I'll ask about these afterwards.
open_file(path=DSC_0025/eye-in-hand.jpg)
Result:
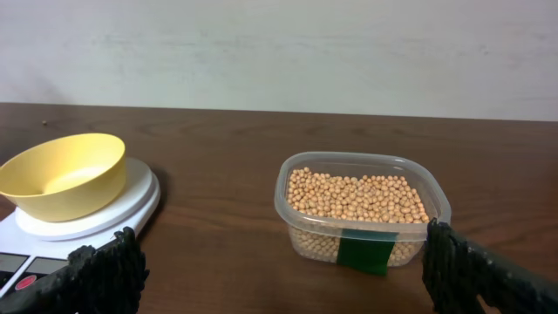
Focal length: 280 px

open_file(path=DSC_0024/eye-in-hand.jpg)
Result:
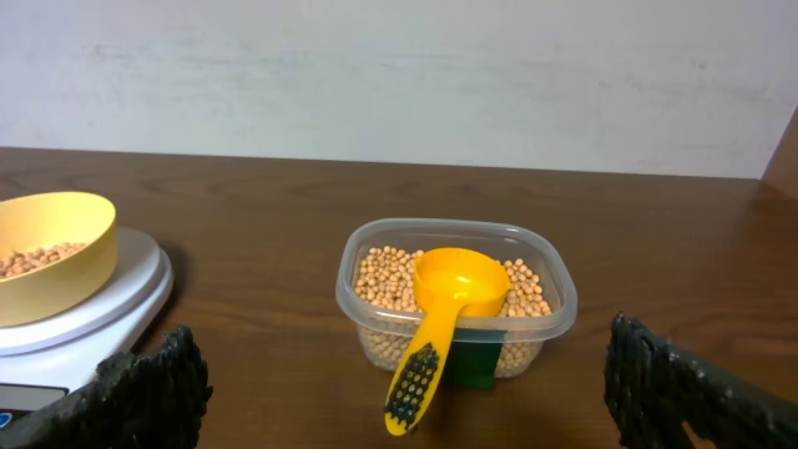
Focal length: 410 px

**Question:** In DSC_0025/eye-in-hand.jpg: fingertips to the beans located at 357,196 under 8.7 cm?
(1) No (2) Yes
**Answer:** 1

